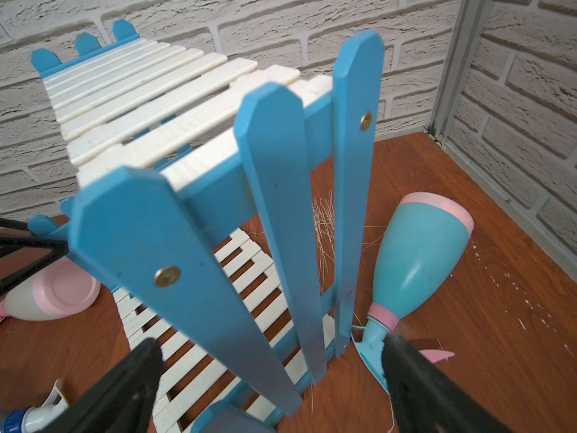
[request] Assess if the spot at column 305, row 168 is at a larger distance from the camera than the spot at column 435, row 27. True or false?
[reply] False
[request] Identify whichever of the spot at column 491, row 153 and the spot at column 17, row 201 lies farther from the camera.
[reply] Looking at the spot at column 491, row 153 and the spot at column 17, row 201, the one further back is the spot at column 17, row 201.
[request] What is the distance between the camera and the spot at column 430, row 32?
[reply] From the viewpoint of this photo, the spot at column 430, row 32 is 0.454 meters away.
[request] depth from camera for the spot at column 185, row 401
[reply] In this image, the depth of the spot at column 185, row 401 is roughly 0.268 meters.
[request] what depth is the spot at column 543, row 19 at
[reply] The spot at column 543, row 19 is at a depth of 0.331 meters.
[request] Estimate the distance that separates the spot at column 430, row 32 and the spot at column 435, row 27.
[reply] The straight-line distance between the spot at column 430, row 32 and the spot at column 435, row 27 is 0.010 meters.
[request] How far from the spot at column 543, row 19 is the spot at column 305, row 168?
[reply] The distance from the spot at column 305, row 168 to the spot at column 543, row 19 is 0.462 meters.
